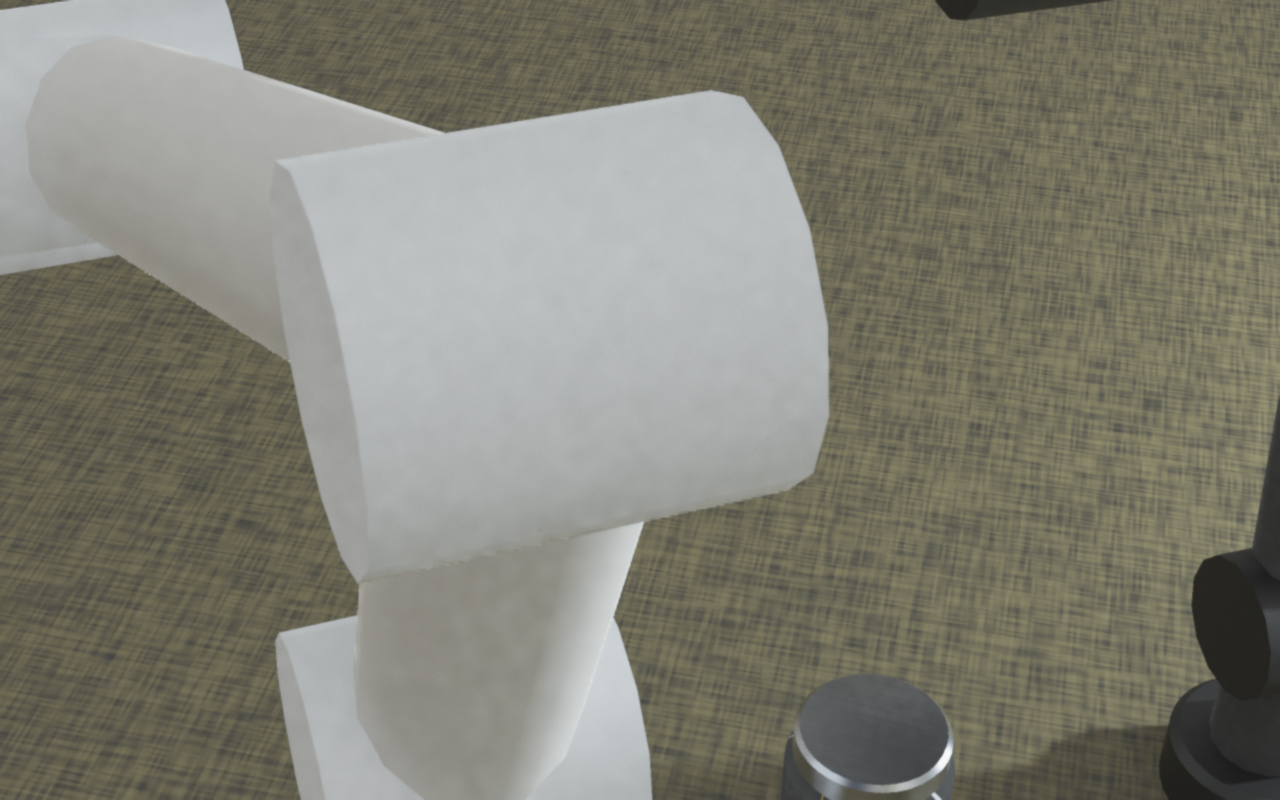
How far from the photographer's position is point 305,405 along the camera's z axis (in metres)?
0.521

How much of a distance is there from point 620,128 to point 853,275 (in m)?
0.813

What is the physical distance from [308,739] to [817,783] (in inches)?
8.96

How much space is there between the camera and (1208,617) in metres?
0.909

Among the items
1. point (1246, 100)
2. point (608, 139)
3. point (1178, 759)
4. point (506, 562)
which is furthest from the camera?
point (1246, 100)

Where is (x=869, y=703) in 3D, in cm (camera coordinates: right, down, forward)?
(9.2, 12.2, 84.8)

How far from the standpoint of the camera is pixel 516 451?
18.00 inches

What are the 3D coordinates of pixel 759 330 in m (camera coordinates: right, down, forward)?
(0.026, -0.015, 0.466)

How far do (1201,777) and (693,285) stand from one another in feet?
1.838

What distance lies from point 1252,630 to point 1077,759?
5.46 inches

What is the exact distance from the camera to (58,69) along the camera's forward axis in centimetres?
76.2

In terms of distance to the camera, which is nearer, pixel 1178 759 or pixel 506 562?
pixel 506 562

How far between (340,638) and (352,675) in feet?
0.063

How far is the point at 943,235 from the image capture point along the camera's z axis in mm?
1319

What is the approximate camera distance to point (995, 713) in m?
1.004

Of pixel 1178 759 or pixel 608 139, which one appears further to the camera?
pixel 1178 759

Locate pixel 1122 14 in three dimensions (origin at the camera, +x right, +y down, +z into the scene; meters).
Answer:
(0.353, -0.282, 1.548)

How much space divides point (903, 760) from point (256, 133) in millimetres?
378

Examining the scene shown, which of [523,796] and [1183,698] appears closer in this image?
[523,796]

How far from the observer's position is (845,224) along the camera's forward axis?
132.6cm

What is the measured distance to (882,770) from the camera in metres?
0.820

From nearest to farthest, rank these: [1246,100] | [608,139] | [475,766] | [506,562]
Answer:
1. [608,139]
2. [506,562]
3. [475,766]
4. [1246,100]

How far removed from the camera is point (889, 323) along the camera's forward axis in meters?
1.245
